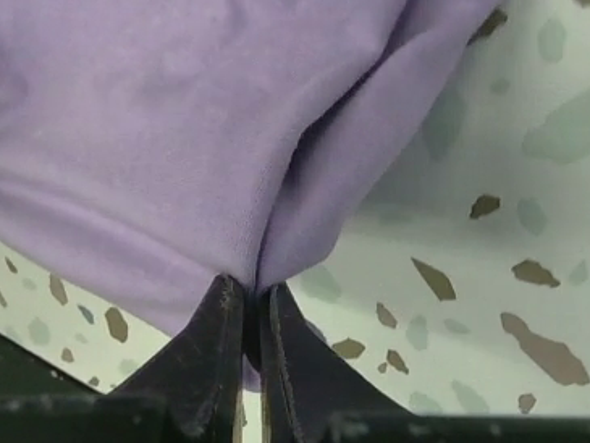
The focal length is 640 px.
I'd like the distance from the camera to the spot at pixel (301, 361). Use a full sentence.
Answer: The camera sees the spot at pixel (301, 361) at a depth of 9.2 cm.
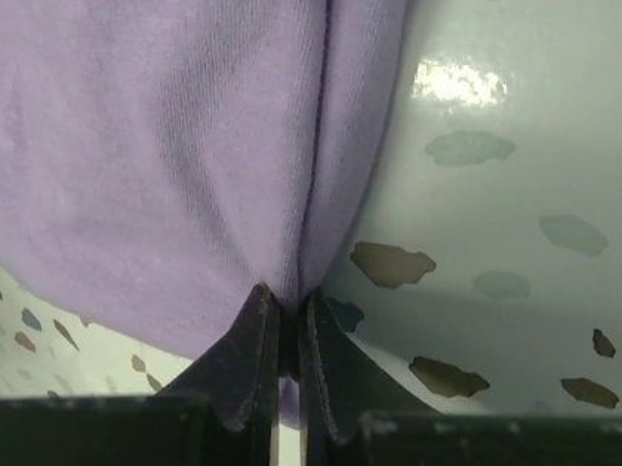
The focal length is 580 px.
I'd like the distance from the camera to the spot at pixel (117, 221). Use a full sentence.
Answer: The camera sees the spot at pixel (117, 221) at a depth of 17.0 cm.
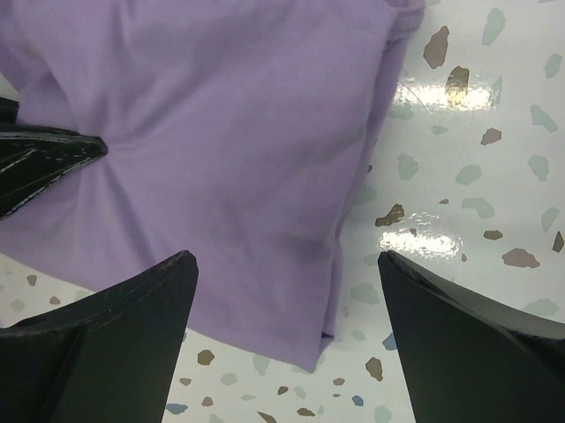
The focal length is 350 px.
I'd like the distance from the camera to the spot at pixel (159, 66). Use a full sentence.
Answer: The camera sees the spot at pixel (159, 66) at a depth of 18.4 cm.
